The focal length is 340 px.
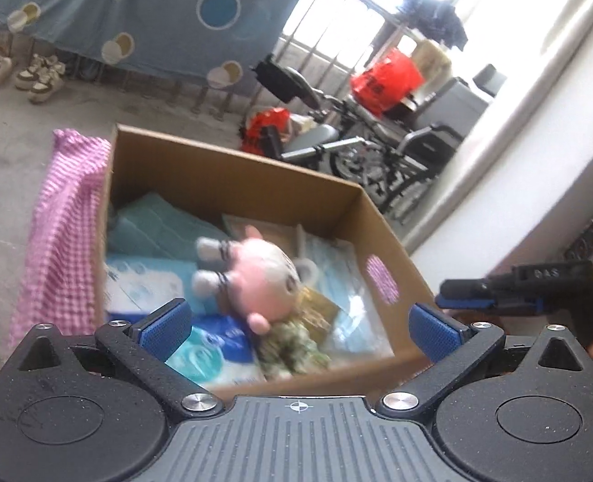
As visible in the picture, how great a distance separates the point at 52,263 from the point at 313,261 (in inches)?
12.64

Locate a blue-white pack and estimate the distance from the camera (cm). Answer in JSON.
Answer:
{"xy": [209, 347], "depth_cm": 26.8}

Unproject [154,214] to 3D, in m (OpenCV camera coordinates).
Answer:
(-0.151, -0.026, 0.339)

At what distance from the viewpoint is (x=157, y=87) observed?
1.52m

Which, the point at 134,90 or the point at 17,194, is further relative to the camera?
the point at 134,90

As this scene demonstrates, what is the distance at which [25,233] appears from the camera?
0.71m

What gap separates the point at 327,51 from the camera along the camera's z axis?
1625 mm

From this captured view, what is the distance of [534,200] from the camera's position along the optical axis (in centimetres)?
85.7

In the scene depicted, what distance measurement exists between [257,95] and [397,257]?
154.7cm

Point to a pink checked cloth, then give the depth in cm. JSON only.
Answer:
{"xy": [64, 233], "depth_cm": 27.8}

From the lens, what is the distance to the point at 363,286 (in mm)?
483

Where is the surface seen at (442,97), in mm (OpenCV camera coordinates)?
(755, -734, 1527)

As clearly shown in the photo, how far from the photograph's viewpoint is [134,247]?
12.21 inches

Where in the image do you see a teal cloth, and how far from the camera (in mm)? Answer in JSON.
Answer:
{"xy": [154, 224], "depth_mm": 335}

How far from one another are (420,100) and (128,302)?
1.85 metres

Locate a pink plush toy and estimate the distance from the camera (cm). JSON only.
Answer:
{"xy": [254, 274], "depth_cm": 32.4}

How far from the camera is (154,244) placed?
32.6cm

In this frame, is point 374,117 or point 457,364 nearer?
point 457,364

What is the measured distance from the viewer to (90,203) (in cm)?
34.0

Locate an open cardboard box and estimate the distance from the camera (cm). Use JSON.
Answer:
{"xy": [232, 170], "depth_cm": 39.1}

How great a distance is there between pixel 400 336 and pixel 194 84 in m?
1.57

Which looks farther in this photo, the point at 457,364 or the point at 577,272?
the point at 577,272
